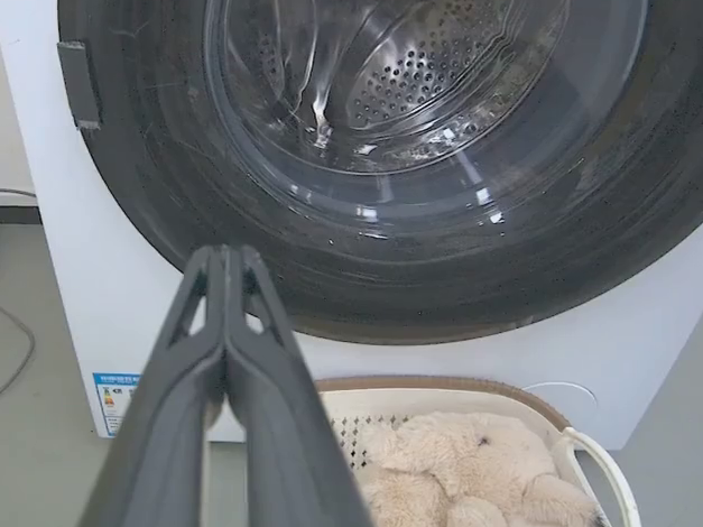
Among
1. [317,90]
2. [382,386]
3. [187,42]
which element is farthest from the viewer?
[382,386]

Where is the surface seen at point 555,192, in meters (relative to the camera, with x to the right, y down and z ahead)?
(0.157, -0.057, 0.468)

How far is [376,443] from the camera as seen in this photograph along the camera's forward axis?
0.543m

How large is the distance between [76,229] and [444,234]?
1.056 ft

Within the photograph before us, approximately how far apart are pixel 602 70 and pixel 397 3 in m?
0.160

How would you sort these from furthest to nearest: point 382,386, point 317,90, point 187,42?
point 382,386 > point 317,90 > point 187,42

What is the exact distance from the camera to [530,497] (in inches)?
19.93

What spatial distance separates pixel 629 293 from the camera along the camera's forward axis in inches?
21.88

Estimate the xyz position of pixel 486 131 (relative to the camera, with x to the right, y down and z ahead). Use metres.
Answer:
(0.112, -0.113, 0.494)

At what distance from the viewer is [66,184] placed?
0.422m

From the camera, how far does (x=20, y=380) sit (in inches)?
28.44

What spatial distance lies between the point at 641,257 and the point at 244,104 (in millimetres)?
335

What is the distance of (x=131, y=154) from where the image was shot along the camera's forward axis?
386mm

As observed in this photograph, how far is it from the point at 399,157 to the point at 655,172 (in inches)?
7.37

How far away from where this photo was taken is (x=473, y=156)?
502 millimetres

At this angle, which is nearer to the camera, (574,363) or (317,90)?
(317,90)

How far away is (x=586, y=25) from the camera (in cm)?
43.5

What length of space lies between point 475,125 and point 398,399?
0.280m

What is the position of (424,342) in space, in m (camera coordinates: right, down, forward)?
(0.061, 0.070, 0.515)

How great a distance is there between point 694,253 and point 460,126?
0.234 metres

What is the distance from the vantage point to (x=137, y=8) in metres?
0.335

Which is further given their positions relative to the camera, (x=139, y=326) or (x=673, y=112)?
(x=139, y=326)
